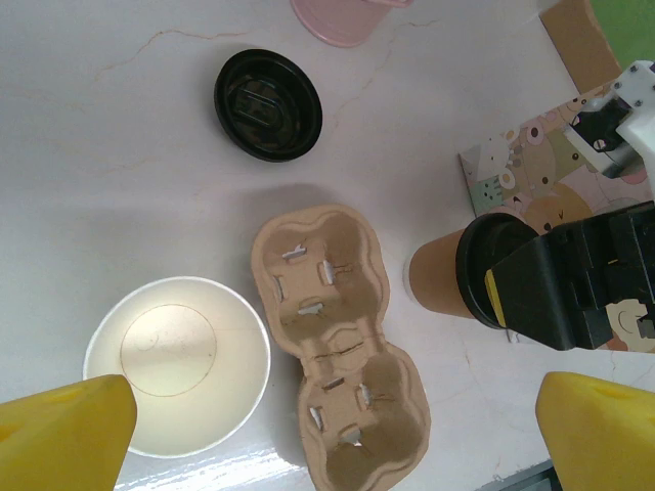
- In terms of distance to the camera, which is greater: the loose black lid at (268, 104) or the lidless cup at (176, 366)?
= loose black lid
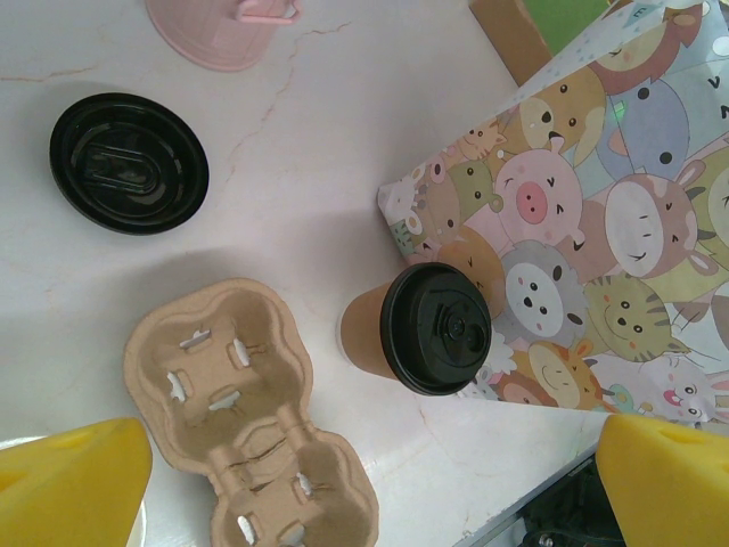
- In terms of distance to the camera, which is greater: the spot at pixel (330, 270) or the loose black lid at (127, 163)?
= spot at pixel (330, 270)
